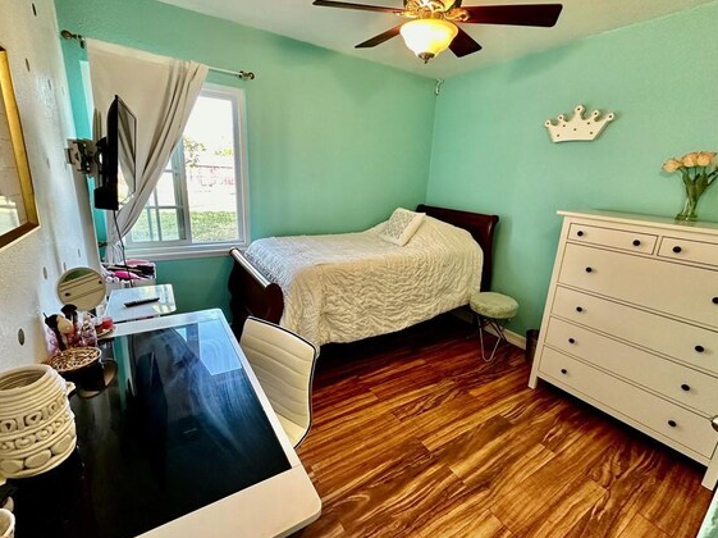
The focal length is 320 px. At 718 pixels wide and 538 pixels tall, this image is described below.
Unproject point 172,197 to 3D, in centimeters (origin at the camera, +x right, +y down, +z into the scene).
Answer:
(-154, -59, 264)

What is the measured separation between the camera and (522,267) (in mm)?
2860

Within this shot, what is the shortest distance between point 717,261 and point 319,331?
215 centimetres

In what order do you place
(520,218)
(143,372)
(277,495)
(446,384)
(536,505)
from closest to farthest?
(277,495) → (143,372) → (536,505) → (446,384) → (520,218)

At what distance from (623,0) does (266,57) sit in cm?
245

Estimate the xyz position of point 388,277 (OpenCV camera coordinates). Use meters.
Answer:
(0.23, 0.06, 2.42)

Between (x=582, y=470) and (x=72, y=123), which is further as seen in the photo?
(x=72, y=123)

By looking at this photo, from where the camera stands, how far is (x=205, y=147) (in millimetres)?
2642

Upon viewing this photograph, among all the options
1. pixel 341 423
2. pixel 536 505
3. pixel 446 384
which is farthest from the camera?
pixel 446 384

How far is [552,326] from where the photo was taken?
2188 millimetres

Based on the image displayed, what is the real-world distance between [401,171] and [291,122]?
51.4 inches

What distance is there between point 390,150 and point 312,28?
1332 millimetres

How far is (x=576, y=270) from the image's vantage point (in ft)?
6.62

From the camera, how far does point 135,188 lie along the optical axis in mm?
2244

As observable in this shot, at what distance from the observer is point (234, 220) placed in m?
2.91

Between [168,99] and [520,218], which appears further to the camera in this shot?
[520,218]

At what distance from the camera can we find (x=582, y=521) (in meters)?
1.43

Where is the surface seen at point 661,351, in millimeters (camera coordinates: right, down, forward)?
(1641, 446, 1713)

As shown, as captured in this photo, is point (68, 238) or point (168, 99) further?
point (168, 99)

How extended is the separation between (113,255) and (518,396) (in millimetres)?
3080

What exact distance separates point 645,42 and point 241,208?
10.4 ft

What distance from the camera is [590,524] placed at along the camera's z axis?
4.67ft

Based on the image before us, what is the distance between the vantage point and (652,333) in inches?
68.4
